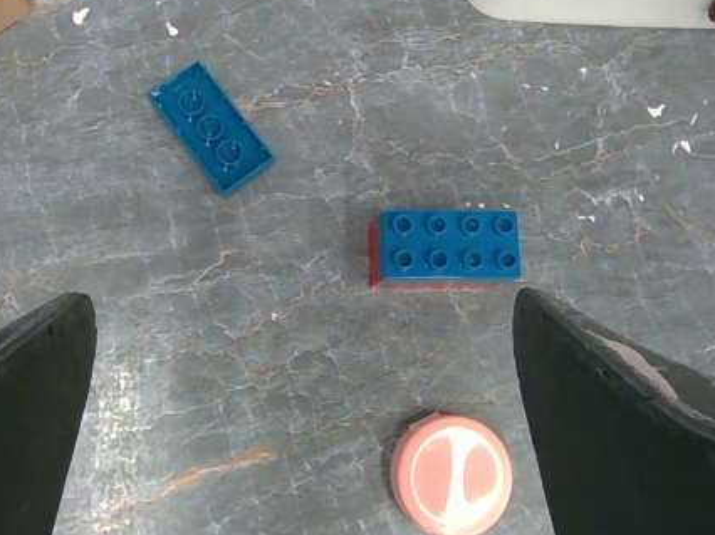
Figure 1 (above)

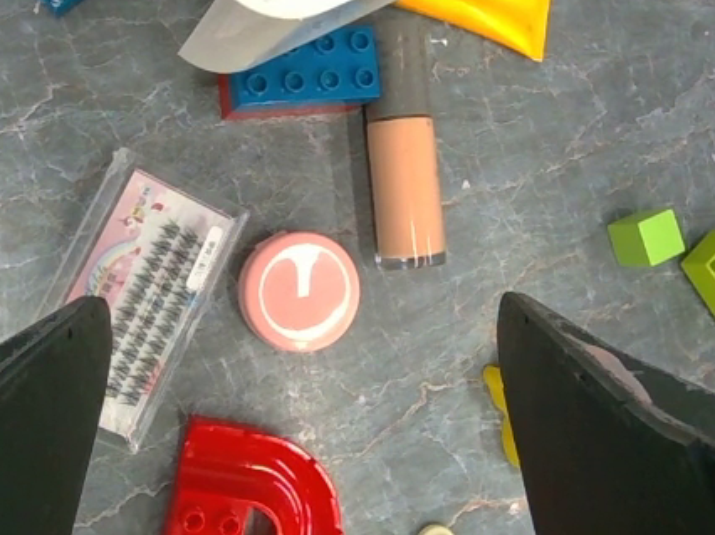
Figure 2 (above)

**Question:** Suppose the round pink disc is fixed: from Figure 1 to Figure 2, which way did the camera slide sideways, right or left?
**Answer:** right

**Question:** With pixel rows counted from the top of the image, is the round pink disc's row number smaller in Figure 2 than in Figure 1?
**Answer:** yes

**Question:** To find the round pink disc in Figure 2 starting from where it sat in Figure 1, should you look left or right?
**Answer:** left

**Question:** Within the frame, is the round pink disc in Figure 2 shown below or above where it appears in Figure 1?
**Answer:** above

